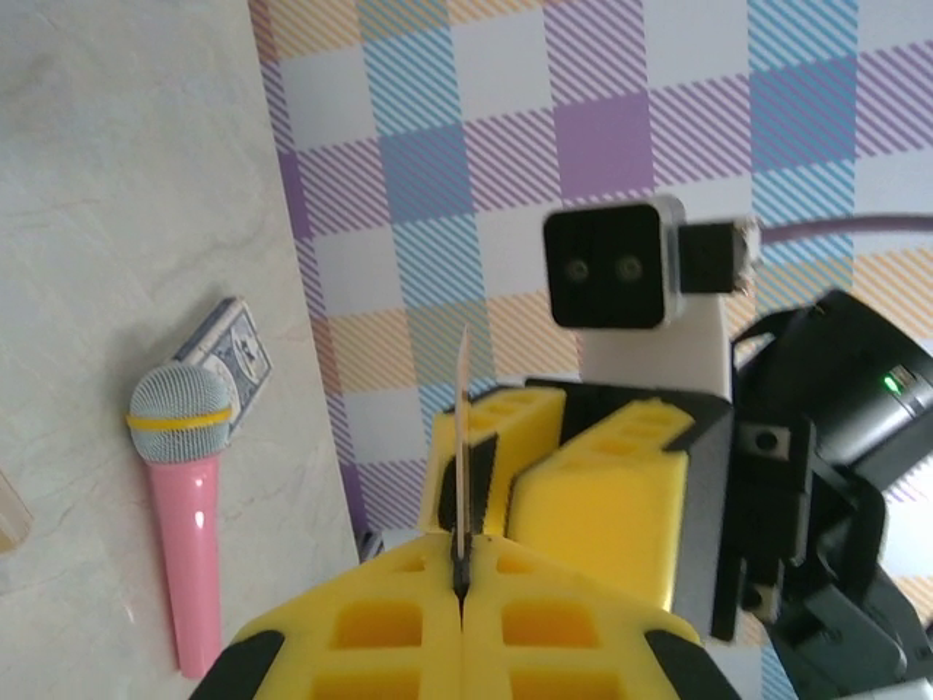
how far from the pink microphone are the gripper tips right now Roughly 24.9 cm.
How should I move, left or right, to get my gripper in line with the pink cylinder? Left.
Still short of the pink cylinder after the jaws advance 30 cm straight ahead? No.
